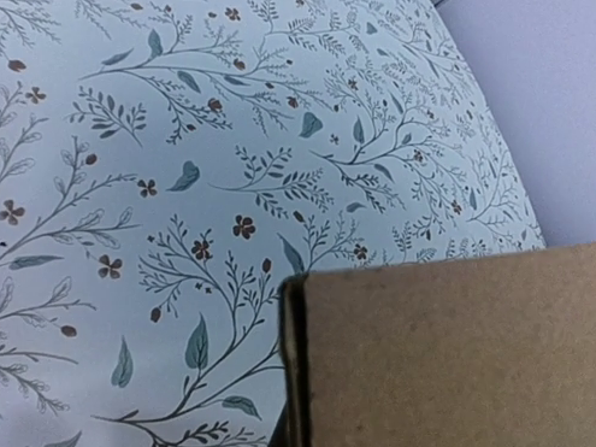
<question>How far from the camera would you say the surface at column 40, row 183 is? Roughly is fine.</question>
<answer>Looking through the camera, the surface at column 40, row 183 is about 20 cm away.</answer>
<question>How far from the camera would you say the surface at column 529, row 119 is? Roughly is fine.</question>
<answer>Looking through the camera, the surface at column 529, row 119 is about 64 cm away.</answer>
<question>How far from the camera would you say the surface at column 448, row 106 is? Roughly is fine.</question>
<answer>Looking through the camera, the surface at column 448, row 106 is about 53 cm away.</answer>
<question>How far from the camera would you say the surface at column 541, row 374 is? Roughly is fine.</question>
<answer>Looking through the camera, the surface at column 541, row 374 is about 5 cm away.</answer>
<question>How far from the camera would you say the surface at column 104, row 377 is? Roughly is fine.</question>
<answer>Looking through the camera, the surface at column 104, row 377 is about 19 cm away.</answer>
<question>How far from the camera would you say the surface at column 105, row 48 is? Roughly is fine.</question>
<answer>Looking through the camera, the surface at column 105, row 48 is about 25 cm away.</answer>
